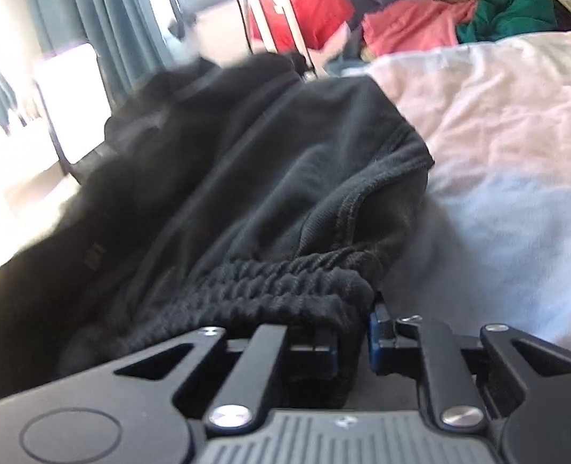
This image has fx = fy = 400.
Looking at this photo, is the spot at pixel (x=50, y=115) or the spot at pixel (x=465, y=115) farther from where the picture was taken? Answer in a sentence.
=> In this photo, of the spot at pixel (x=50, y=115) and the spot at pixel (x=465, y=115), the more distant one is the spot at pixel (x=50, y=115).
Please verify whether the lens is less than 9in from the spot at pixel (x=132, y=172). (yes/no)
=> no
What distance is the spot at pixel (x=161, y=173) from the camera at? Answer in a sentence.
=> Seen from the camera, the spot at pixel (x=161, y=173) lies at a depth of 13.0in.
Is the spot at pixel (x=518, y=154) nearer the camera than the spot at pixel (x=489, y=73), or is it the reverse? Answer in a sentence.
=> Looking at the spot at pixel (x=518, y=154) and the spot at pixel (x=489, y=73), the camera sits closer to the spot at pixel (x=518, y=154).
What is the depth value of the spot at pixel (x=113, y=388)? Answer in a sentence.
=> The range from the camera to the spot at pixel (x=113, y=388) is 2.6in.
Any idea how far the spot at pixel (x=50, y=115) is from the spot at pixel (x=465, y=115)? Answer in a sentence.
=> The real-world distance between the spot at pixel (x=50, y=115) and the spot at pixel (x=465, y=115) is approximately 50.5in.
